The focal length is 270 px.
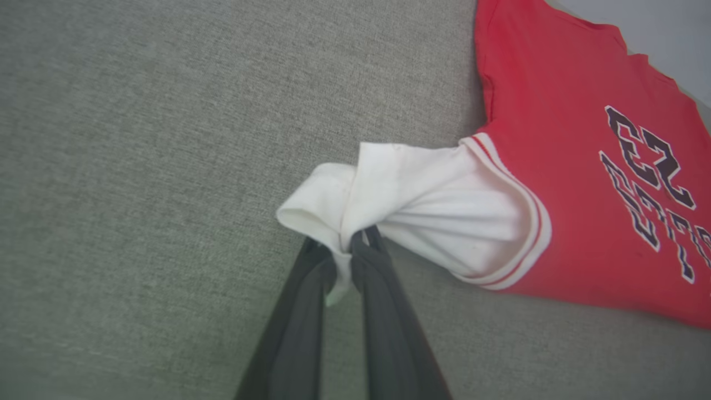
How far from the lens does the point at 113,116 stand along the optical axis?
12.0 centimetres

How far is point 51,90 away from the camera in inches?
4.62

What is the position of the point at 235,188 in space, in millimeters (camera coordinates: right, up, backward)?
(-54, 1, -125)

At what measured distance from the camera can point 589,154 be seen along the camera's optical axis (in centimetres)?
18.1

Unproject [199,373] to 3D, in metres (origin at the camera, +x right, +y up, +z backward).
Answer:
(-0.059, -0.070, -0.102)

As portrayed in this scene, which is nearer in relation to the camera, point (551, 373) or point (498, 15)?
point (551, 373)

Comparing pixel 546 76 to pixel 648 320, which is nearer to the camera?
pixel 648 320

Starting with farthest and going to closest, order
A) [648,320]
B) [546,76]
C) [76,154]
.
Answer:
[546,76], [648,320], [76,154]

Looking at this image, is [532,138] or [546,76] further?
[546,76]

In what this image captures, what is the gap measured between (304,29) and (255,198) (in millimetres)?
109

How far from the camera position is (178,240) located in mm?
114

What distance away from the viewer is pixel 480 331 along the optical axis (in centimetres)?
13.7

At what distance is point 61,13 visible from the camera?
5.17 inches

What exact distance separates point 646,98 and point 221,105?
395 millimetres

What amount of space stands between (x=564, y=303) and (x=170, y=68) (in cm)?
25.1

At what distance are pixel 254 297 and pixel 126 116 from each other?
0.10 meters

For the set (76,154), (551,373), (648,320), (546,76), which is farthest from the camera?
(546,76)

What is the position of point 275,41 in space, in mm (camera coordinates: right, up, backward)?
(-44, 86, -154)

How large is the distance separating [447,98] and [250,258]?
0.487 ft

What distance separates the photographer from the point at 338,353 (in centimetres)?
11.9

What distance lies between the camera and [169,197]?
11.7cm

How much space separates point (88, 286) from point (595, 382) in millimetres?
260

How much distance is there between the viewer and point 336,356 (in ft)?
0.39
